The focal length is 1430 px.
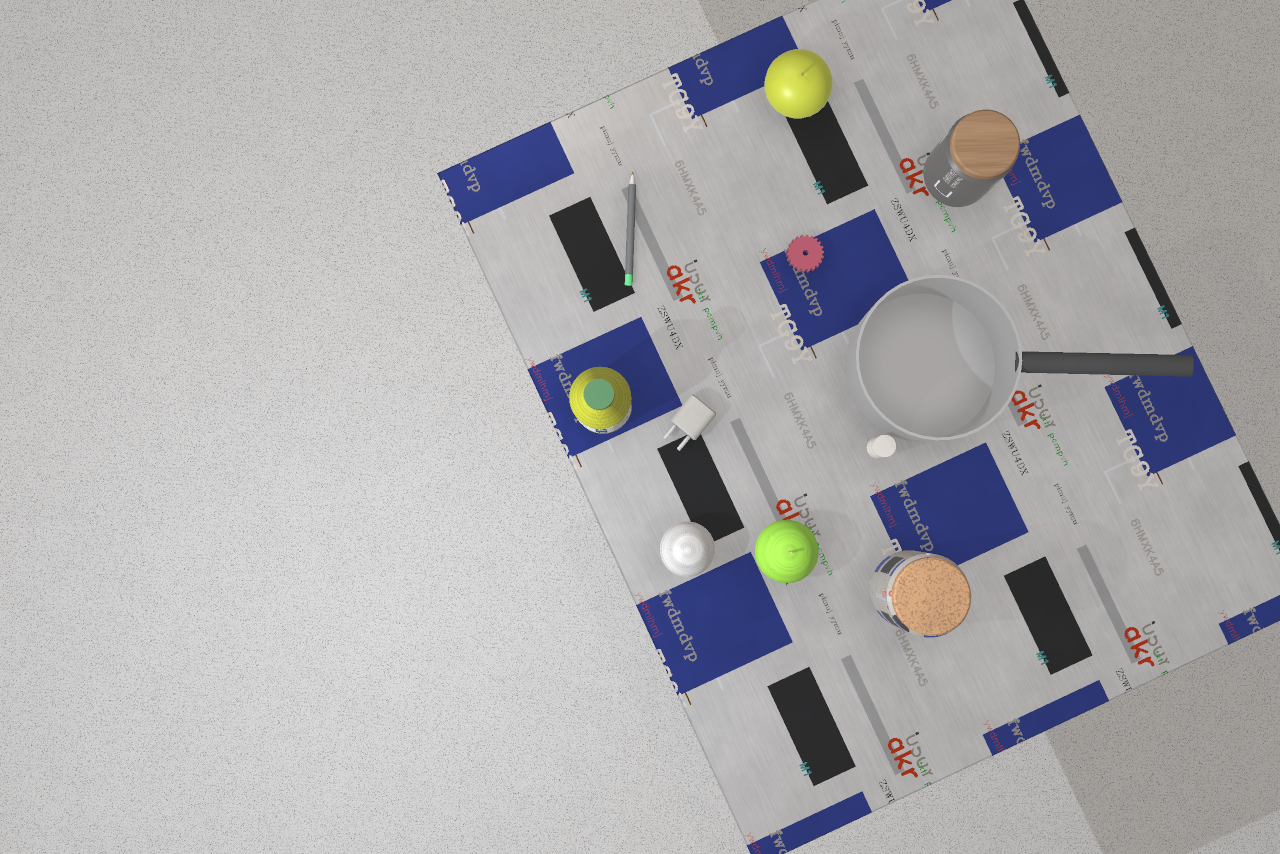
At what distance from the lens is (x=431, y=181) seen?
7.406ft

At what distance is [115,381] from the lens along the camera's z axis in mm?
2242

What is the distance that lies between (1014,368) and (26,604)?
1571mm

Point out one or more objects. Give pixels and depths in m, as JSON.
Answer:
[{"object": "jar", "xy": [972, 158], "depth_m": 1.427}]

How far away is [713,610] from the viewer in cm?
154.2

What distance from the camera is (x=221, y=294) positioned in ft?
7.377

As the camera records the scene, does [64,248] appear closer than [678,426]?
No

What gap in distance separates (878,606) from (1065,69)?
1.153 meters

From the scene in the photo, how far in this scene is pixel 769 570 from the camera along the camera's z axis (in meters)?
1.495

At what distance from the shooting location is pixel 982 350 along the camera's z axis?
5.094 feet

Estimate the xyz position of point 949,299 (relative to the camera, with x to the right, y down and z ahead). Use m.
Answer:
(0.337, -0.139, 1.556)

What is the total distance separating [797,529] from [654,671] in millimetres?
782

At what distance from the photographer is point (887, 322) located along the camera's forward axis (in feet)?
5.101

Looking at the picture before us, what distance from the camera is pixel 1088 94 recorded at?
7.420 feet

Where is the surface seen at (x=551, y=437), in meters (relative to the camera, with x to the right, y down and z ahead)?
(-0.138, 0.016, 2.235)

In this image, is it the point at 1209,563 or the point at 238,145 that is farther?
the point at 238,145

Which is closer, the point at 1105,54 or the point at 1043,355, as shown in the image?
the point at 1043,355

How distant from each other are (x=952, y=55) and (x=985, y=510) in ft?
1.644
